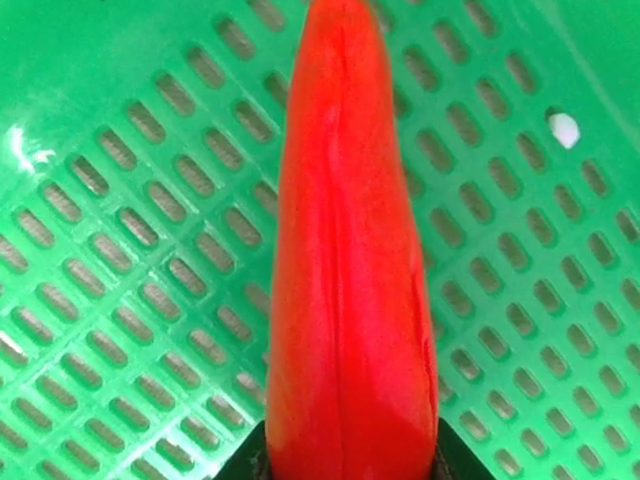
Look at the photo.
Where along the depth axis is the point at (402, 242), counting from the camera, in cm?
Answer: Looks like 7.7 cm.
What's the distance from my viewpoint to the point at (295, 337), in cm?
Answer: 7.7 cm from the camera.
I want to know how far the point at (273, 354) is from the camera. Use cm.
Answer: Roughly 8.0 cm from the viewpoint.
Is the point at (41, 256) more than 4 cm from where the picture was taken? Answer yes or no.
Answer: Yes.
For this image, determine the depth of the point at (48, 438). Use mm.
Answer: Estimated at 103 mm.
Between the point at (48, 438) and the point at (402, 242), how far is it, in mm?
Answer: 79 mm
